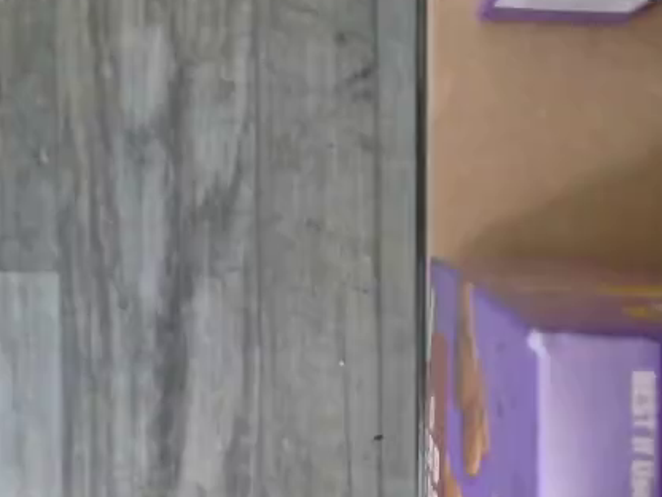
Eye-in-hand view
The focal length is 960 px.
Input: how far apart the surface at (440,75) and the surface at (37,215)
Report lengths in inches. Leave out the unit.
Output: 6.7
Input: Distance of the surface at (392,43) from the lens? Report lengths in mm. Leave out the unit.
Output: 375
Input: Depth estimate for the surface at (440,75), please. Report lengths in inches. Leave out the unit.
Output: 12.1
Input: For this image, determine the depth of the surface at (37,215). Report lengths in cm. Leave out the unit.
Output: 38.1
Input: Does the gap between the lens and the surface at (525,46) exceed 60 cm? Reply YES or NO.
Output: NO
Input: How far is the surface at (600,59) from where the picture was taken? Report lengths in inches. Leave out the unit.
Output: 12.0
